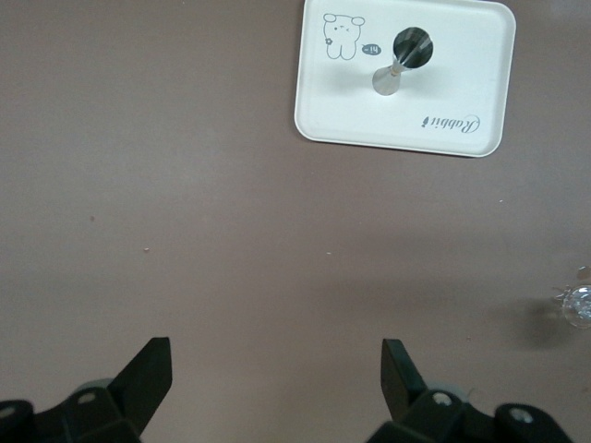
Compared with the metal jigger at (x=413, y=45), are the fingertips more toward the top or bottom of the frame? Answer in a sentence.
The fingertips are nearer the bottom of the frame than the metal jigger at (x=413, y=45).
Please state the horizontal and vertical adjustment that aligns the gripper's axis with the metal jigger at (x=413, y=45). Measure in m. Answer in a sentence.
In the gripper's own frame, pointing the fingers straight at the metal jigger at (x=413, y=45) calls for a shift of 0.141 m right and 0.246 m up.
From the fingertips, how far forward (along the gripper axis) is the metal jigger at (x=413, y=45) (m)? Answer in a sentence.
Ignoring sideways offset, the metal jigger at (x=413, y=45) is ahead of the fingertips along the gripper's axis by 0.265 m.
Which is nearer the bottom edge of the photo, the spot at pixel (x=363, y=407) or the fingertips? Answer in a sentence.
The spot at pixel (x=363, y=407) is nearer the bottom of the photo than the fingertips.
